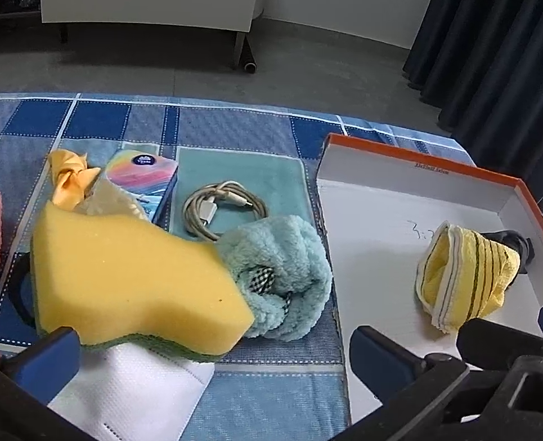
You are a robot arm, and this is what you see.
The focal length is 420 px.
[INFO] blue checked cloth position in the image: (116,121)
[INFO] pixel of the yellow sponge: (133,279)
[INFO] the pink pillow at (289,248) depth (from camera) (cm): No pink pillow in view
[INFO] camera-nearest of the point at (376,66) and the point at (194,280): point at (194,280)
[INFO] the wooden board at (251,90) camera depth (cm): Not in the image
